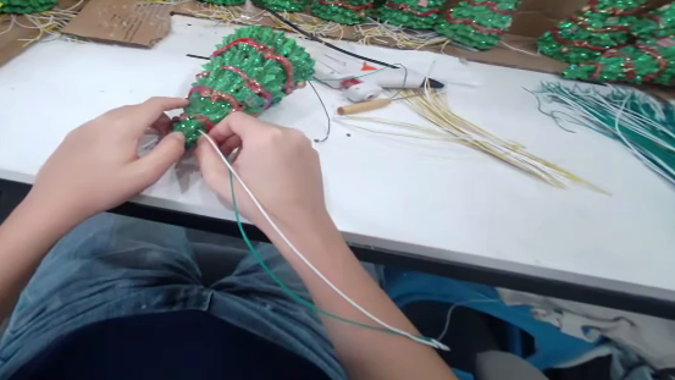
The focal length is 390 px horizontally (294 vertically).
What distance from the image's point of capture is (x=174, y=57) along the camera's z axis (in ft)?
1.281

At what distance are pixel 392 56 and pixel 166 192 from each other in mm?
400

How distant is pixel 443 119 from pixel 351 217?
0.214m

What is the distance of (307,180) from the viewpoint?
0.257m

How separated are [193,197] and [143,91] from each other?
166 mm

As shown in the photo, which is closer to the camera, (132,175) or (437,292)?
(132,175)

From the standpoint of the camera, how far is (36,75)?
29.4cm

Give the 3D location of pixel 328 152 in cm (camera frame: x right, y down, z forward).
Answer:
(-0.7, -4.3, 35.9)

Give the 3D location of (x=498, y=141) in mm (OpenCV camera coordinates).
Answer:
(146, -66, 430)

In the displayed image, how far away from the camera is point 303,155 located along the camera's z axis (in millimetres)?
254

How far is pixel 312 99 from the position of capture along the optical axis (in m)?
0.405

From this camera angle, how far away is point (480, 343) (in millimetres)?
1216

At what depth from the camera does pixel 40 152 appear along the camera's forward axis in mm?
251

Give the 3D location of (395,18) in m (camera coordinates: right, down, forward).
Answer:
(0.104, -0.360, 0.615)

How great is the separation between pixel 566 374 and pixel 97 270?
3.138 ft

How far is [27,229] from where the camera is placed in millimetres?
206

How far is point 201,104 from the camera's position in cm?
28.0

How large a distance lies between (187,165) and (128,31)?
0.282m

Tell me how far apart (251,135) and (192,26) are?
0.364m
